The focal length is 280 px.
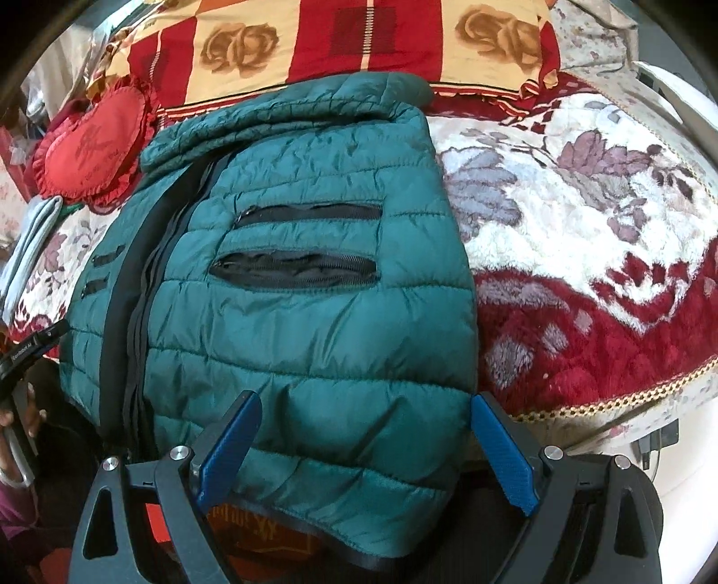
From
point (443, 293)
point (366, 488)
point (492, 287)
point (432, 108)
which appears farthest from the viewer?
point (432, 108)

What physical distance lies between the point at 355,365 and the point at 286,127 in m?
0.28

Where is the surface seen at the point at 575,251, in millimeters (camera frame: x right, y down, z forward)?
(161, -51, 159)

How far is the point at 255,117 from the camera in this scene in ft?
0.78

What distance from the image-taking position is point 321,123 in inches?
9.47

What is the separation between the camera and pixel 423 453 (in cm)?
10.3

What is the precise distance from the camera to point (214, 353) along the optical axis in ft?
0.47

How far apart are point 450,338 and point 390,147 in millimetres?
159

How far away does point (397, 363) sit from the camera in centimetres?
11.8

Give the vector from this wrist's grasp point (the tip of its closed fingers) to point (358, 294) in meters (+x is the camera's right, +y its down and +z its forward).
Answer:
(-0.003, -0.048, 0.005)

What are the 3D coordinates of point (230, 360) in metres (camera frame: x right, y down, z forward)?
(-0.072, 0.023, 0.139)

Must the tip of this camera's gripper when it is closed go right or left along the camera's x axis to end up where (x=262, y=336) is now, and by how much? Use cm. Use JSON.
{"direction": "left", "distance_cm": 5.2}

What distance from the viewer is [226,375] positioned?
0.14m

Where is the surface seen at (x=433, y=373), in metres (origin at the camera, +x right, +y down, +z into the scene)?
(0.030, 0.023, 0.114)

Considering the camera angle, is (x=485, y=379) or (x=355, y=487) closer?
(x=355, y=487)

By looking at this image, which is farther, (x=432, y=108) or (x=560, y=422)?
(x=432, y=108)

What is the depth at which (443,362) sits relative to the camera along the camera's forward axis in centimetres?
11.5

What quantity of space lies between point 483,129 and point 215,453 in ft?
1.33

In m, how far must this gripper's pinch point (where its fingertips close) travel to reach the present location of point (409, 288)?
0.06

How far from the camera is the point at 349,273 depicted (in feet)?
0.46

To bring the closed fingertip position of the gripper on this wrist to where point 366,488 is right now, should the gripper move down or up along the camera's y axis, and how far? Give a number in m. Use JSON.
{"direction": "down", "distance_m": 0.038}

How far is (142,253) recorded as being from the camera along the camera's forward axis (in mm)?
183

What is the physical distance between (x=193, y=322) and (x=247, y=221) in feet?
0.26

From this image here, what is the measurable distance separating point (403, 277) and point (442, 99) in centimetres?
42.8

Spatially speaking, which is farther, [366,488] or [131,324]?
[131,324]

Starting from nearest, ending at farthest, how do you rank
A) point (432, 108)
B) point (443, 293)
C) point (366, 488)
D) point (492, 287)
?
point (366, 488) < point (443, 293) < point (492, 287) < point (432, 108)

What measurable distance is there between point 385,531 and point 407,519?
11 mm
